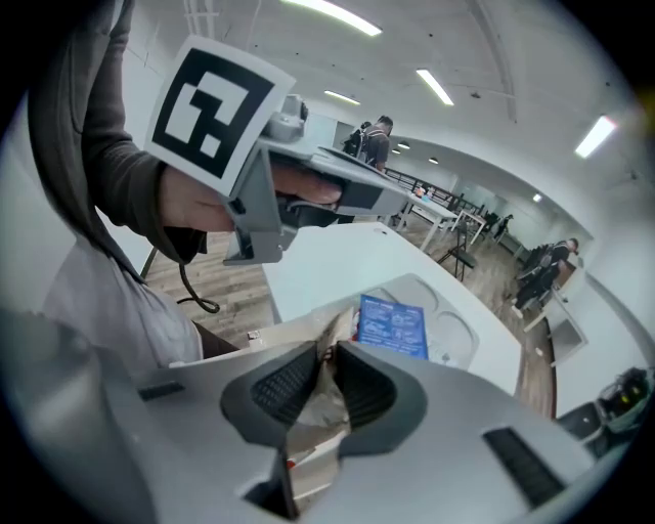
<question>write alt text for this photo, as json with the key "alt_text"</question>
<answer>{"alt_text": "fisheye view from a gripper over a white table, with a person in a dark sleeve holding a grey device that has a black and white marker"}</answer>
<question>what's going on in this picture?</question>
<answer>a fisheye view over a gripper's jaws shows a white table with a blue packet on it, someone holding a grey device with a square marker, and other people further back in a bright room with a wood-look floor.</answer>
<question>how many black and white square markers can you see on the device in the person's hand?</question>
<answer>there's one black and white square marker on it.</answer>
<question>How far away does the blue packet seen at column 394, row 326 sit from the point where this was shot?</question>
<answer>Around 18.3 centimeters.</answer>
